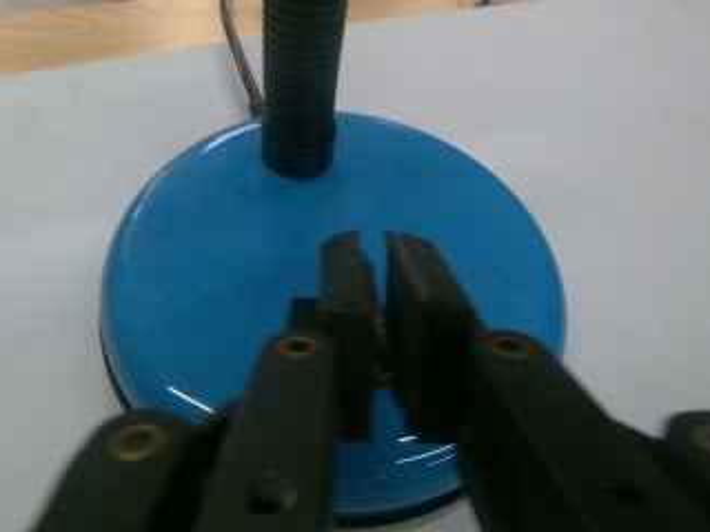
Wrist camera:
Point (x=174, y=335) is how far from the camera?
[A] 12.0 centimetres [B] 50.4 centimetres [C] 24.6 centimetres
A

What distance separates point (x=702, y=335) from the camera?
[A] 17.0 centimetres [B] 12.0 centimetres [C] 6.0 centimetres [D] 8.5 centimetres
A

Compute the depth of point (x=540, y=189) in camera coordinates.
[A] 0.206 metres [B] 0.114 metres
A

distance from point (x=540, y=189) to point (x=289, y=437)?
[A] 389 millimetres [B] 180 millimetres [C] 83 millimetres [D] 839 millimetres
B

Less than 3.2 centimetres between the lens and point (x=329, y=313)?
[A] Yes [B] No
B

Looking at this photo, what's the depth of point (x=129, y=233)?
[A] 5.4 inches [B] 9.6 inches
A

